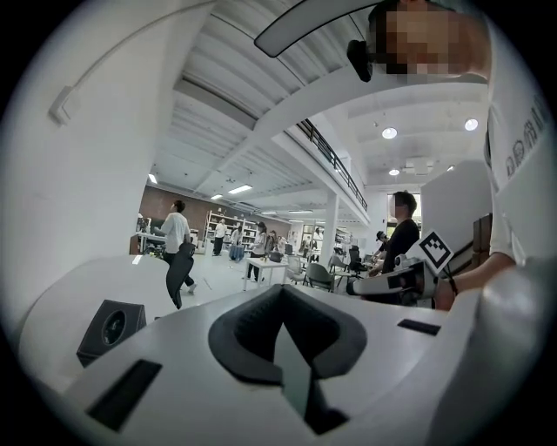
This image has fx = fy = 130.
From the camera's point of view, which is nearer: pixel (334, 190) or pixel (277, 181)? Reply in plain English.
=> The nearer one is pixel (334, 190).
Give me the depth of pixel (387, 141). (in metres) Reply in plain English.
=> Looks like 4.05 metres.
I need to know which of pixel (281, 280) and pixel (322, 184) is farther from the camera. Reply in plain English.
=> Pixel (281, 280) is further.
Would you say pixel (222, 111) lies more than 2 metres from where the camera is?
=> no
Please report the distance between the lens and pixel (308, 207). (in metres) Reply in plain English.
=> Roughly 4.96 metres from the viewpoint.
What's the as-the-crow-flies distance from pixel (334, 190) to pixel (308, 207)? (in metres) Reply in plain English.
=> Estimated: 1.96 metres.
